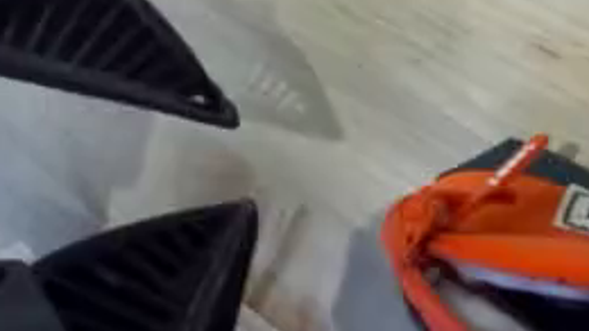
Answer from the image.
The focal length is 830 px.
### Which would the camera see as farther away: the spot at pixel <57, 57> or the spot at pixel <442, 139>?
The spot at pixel <442, 139> is further away.

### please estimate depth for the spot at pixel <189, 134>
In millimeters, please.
Around 353 millimeters.

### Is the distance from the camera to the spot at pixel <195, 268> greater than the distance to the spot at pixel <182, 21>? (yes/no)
No.

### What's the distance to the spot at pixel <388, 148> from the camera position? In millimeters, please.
The spot at pixel <388, 148> sits about 318 millimeters away.

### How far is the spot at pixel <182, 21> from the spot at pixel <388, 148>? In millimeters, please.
Best guess: 107 millimeters.

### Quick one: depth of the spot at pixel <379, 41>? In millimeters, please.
Roughly 324 millimeters.

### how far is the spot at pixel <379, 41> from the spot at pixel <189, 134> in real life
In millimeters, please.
Around 88 millimeters, point to point.

